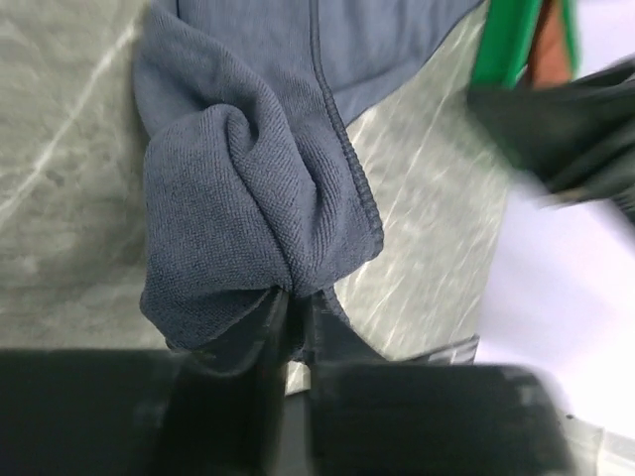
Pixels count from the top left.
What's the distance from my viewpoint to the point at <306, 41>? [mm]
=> 262 millimeters
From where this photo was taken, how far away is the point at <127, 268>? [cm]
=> 20.8 centimeters
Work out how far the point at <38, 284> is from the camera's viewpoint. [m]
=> 0.177 meters
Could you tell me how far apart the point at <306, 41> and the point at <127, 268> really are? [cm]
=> 18.6 centimeters
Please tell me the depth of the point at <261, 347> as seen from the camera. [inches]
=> 3.2 inches
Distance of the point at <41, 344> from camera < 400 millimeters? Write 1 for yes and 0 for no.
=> 1
